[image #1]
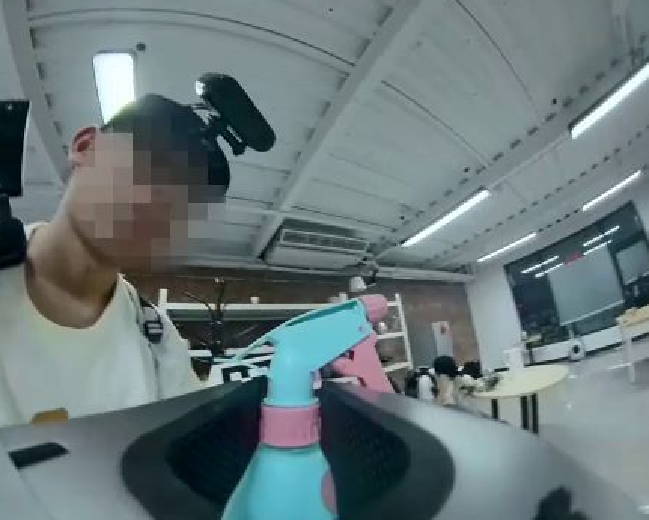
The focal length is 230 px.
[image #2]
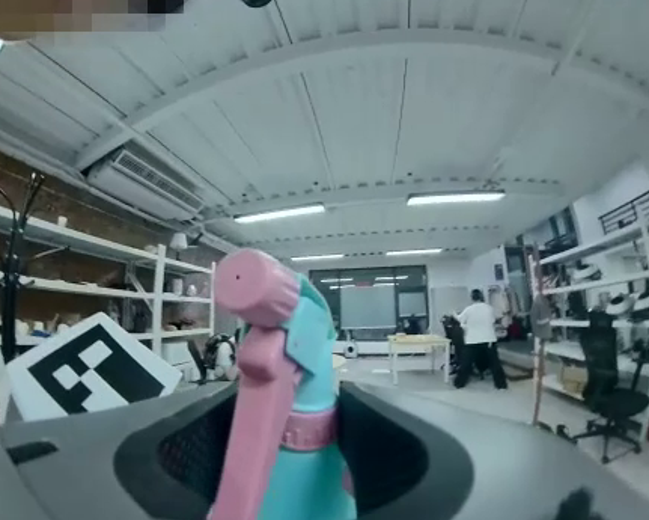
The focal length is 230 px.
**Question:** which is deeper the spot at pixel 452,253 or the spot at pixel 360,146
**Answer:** The spot at pixel 452,253 is deeper.

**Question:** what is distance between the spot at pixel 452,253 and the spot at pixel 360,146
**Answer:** ~497cm

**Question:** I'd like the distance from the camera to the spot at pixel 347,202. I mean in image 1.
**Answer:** 288cm from the camera.

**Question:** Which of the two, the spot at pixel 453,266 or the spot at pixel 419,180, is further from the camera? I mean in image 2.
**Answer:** Farther: the spot at pixel 453,266

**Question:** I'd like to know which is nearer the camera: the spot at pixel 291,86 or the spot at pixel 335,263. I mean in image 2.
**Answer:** It's the spot at pixel 291,86.

